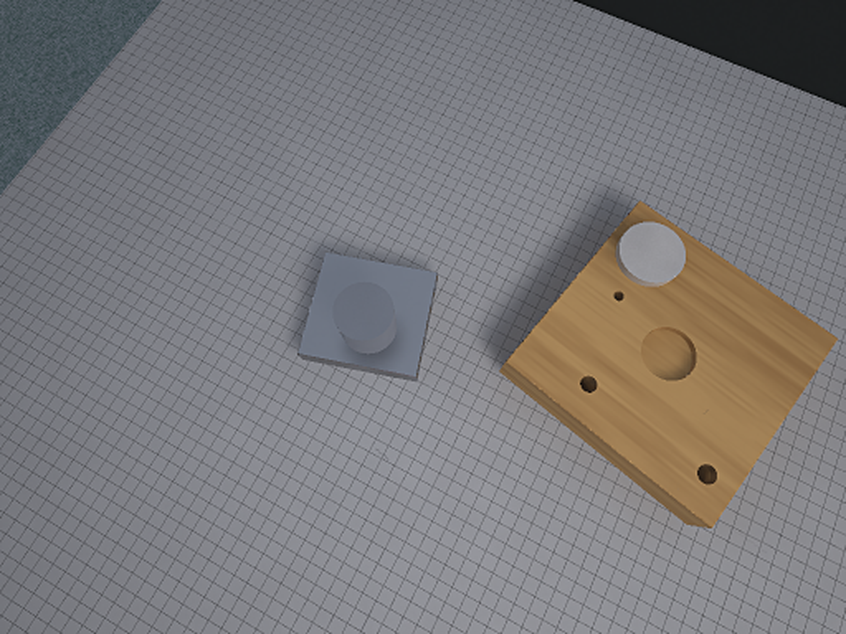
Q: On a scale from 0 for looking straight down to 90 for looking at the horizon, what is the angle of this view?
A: About 17 degrees
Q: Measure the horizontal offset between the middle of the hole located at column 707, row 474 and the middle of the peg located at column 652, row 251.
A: About 4.8 inches
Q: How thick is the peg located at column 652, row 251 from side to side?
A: About 1.5 inches
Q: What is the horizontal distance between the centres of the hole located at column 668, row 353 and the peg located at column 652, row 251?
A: About 2.3 inches
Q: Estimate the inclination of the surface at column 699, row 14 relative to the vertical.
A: About 0 degrees
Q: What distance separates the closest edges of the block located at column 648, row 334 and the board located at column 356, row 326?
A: About 1.8 inches
